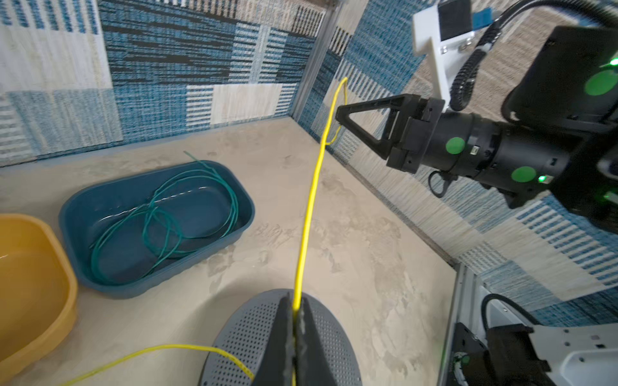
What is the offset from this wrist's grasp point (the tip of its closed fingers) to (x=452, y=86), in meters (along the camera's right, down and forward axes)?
(0.149, -0.140, 0.111)

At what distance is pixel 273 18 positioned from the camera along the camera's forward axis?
0.550 metres

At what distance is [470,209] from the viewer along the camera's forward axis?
0.591 metres

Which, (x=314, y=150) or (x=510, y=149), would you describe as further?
(x=314, y=150)

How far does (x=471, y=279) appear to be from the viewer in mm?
616

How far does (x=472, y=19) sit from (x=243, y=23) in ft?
1.560

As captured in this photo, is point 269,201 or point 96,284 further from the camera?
point 269,201

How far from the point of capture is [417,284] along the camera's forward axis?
52.6 cm

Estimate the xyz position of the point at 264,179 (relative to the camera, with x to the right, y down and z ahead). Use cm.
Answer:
(-8.3, -1.6, 55.2)

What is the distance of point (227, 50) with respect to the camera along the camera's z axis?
522 millimetres

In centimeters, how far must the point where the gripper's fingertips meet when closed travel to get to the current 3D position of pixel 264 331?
22.7

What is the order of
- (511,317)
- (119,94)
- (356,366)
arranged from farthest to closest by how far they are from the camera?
1. (511,317)
2. (119,94)
3. (356,366)

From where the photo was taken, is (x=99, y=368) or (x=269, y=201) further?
(x=269, y=201)

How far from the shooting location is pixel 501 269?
0.592 meters

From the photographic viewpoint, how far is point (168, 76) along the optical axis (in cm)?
46.5

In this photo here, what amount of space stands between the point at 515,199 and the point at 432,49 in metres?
0.158

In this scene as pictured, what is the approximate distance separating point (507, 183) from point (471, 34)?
0.131m

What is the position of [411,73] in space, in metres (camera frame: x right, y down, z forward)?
(0.309, -0.284, 0.581)

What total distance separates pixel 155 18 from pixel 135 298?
43.8cm

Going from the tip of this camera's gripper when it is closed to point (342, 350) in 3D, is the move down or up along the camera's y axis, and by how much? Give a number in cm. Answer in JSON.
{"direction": "down", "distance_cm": 16.2}

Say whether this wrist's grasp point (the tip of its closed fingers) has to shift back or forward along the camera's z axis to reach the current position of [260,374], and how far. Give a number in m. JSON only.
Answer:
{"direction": "back", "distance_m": 0.035}

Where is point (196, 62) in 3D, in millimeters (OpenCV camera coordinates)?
(-226, -262, 488)

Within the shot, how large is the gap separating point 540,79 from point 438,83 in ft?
0.222

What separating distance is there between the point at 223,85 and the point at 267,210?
33.8 centimetres

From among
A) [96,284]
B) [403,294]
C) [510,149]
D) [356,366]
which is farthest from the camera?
[403,294]

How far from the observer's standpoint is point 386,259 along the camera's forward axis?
0.538m

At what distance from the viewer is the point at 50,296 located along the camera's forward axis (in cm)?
26.9
